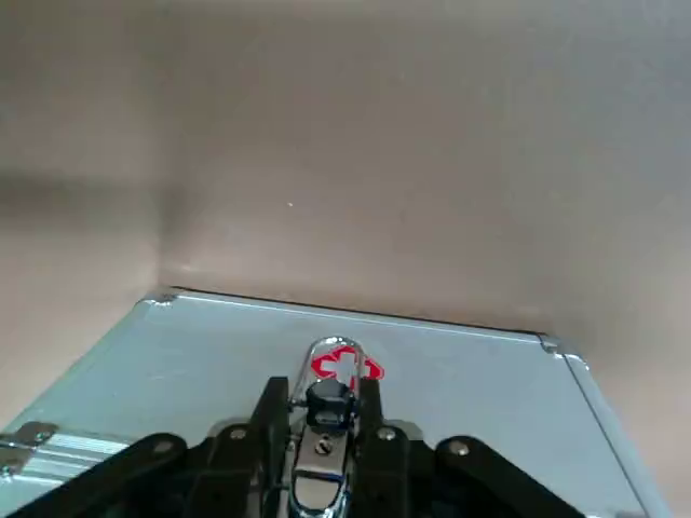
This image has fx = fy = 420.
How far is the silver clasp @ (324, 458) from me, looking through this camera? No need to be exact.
13 centimetres.
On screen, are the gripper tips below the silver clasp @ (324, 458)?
No.
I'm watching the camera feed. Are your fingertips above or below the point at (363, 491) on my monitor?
Above.
